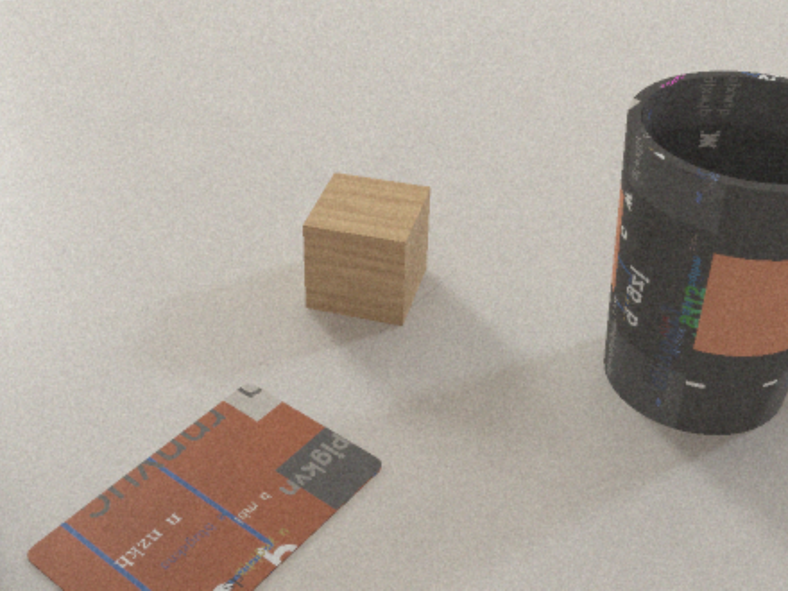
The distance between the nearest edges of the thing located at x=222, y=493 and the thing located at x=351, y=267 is 4 centimeters.
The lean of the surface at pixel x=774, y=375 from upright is 4°.
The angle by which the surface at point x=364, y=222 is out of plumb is 90°.
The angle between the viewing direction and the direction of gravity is 52°.
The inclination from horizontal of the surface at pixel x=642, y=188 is 86°.
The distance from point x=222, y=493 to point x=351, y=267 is 9 centimeters.
